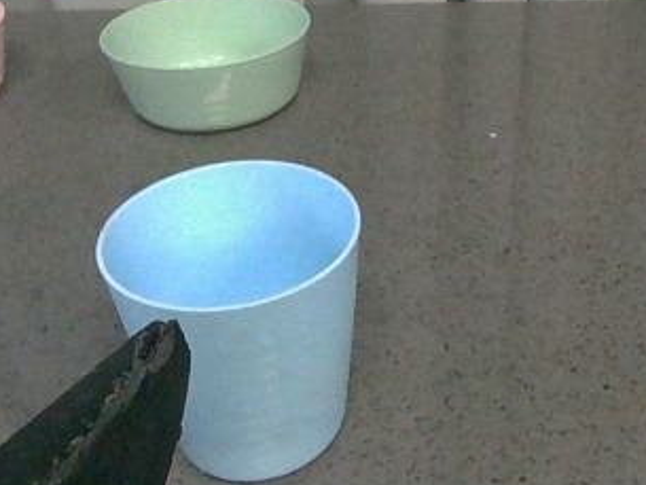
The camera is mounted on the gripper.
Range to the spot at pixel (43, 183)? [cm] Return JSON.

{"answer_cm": 45.0}

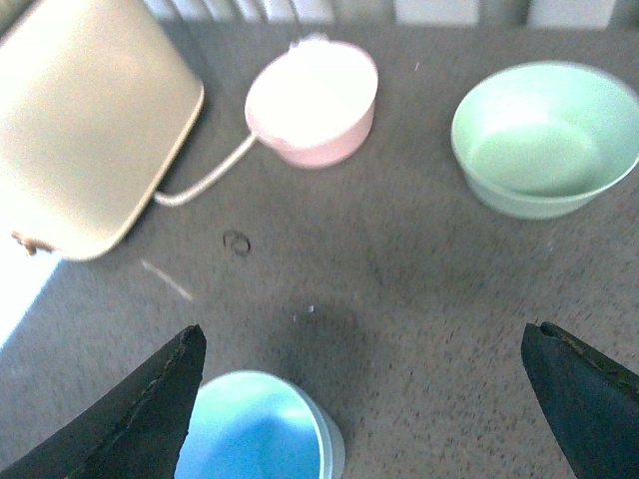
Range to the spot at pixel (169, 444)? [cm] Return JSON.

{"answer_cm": 8.1}

